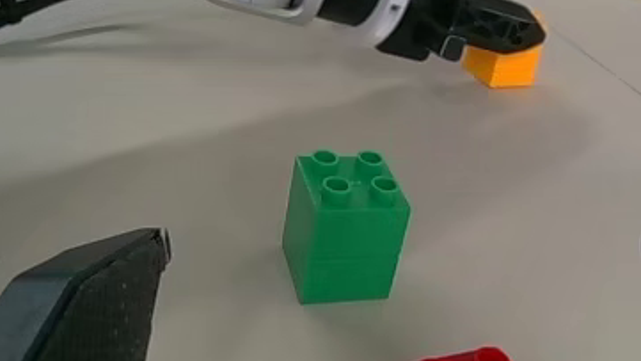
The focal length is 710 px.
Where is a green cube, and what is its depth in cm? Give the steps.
Pixel: (347, 205)
Edges: (346, 157), (346, 299)
Size in the image = 299 - 157 = 142 px
Real size ≈ 4.7 cm
Depth = focal length · real size / size in the image = 710 · 4.7 / 142 = 23.5 cm
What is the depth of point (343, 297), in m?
0.23
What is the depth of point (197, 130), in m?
0.30
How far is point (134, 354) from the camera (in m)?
0.09
